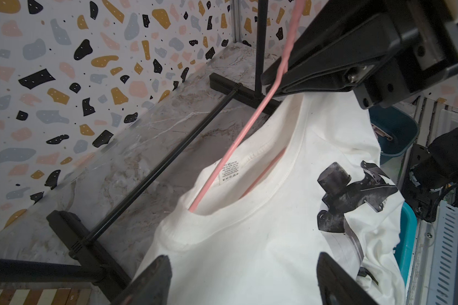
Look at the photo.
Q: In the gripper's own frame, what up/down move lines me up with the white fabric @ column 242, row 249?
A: down by 0.045 m
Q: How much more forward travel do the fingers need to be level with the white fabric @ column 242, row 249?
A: 0.044 m
